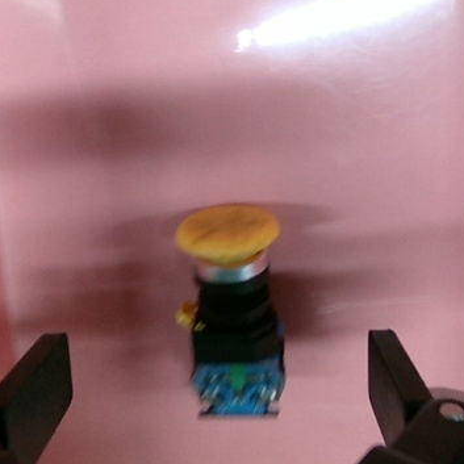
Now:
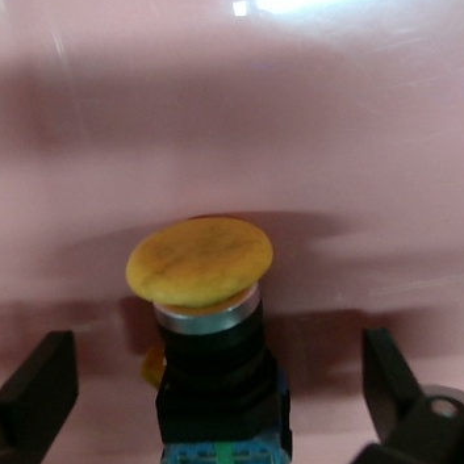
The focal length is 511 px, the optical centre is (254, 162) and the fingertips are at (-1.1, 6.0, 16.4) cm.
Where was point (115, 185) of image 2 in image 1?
[158, 180]
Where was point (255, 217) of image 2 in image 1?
[266, 206]
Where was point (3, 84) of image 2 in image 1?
[77, 104]
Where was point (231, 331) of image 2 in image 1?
[248, 282]
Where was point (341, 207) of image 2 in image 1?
[327, 201]
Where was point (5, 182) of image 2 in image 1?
[76, 177]
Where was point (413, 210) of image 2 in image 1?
[379, 205]
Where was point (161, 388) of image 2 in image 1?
[194, 325]
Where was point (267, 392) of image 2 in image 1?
[270, 330]
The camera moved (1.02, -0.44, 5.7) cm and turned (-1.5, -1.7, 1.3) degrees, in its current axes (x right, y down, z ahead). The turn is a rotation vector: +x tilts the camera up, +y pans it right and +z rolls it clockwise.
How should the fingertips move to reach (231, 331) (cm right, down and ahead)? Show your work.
Match in image 1: (248, 282)
Lens distortion: small
Without the rotation = (248, 282) rotated by (1.5, 1.7, -1.3) degrees = (266, 268)
Disparity in y = 268 - 331 = -63 px
Pixels from centre = 268 - 162 = 106 px
Depth = (focal length × move down - pixels from centre × move ahead) / disparity = (511 × (-0.44) - 106 × 5.7) / (-63) = (-224.84 - 604.2) / (-63) = -829.04 / (-63) = 13.2 cm
Right of the camera = (x - centre x) × depth / focal length = (231 - 254) × 13.2 / 511 = -0.6 cm
Down from the camera = (y - centre y) × depth / focal length = (331 - 162) × 13.2 / 511 = 4.4 cm
Offset = (right, down, depth) - fingertips = (-0.6, 4.4, 13.2) - (-1.1, 6.0, 16.4) = (0.5, -1.6, -3.2) cm
If I closed now, would that point be between the fingertips? no
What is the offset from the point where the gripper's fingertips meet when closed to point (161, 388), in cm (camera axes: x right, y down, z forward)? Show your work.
Match in image 1: (194, 325)
Lens distortion: small
Without the rotation = (194, 325) rotated by (1.5, 1.7, -1.3) degrees = (213, 311)
Disparity in y = 311 - 388 = -77 px
Pixels from centre = 311 - 162 = 149 px
Depth = (focal length × move down - pixels from centre × move ahead) / disparity = (511 × (-0.44) - 149 × 5.7) / (-77) = (-224.84 - 849.3) / (-77) = -1074.14 / (-77) = 13.9 cm
Right of the camera = (x - centre x) × depth / focal length = (161 - 254) × 13.9 / 511 = -2.5 cm
Down from the camera = (y - centre y) × depth / focal length = (388 - 162) × 13.9 / 511 = 6.1 cm
Offset = (right, down, depth) - fingertips = (-2.5, 6.1, 13.9) - (-1.1, 6.0, 16.4) = (-1.4, 0.1, -2.5) cm
If I closed now, would that point be between the fingertips? yes
